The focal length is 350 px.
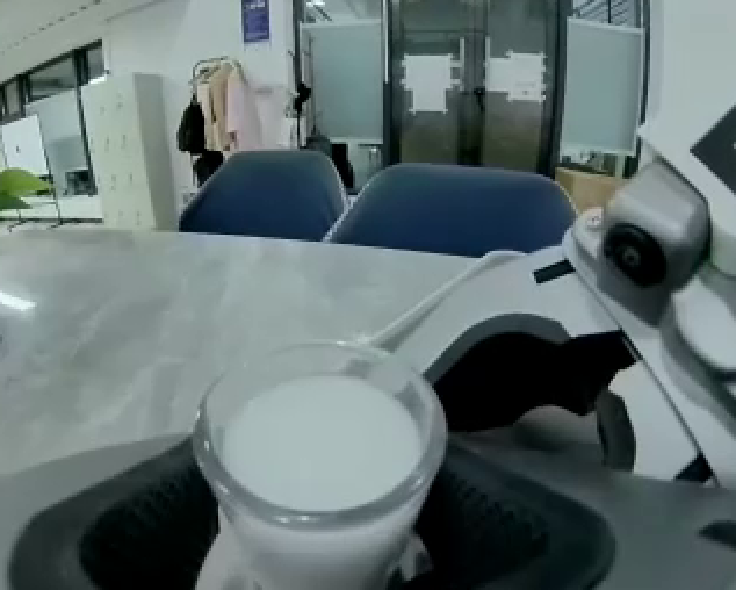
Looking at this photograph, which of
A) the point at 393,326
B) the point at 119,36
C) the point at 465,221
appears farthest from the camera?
the point at 119,36

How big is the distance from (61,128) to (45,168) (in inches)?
28.43

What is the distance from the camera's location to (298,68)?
115.97 inches

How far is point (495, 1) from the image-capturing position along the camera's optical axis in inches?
101.79

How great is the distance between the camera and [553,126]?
304.5 cm

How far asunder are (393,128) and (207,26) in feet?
7.175

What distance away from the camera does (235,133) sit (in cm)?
273.9

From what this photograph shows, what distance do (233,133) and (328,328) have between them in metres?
3.074

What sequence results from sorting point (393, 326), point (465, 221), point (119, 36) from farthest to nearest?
1. point (119, 36)
2. point (465, 221)
3. point (393, 326)

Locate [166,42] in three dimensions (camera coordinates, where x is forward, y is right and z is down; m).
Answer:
(2.782, -2.084, -2.687)

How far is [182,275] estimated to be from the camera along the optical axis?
0.351 meters

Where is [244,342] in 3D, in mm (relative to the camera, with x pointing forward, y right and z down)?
(253, -92, 37)

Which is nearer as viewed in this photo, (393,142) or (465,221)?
(465,221)

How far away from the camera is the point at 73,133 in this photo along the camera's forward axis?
357.5 cm

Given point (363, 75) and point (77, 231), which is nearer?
point (77, 231)

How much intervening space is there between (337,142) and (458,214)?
10.883 feet

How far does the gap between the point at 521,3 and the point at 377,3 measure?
1.369 metres

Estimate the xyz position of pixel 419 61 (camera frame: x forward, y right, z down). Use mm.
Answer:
(2962, 547, -2226)

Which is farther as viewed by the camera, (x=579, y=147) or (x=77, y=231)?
(x=579, y=147)

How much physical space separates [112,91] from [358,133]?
8.798 feet

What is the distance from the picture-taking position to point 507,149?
10.614ft

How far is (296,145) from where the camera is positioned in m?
2.939

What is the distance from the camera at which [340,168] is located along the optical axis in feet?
11.723
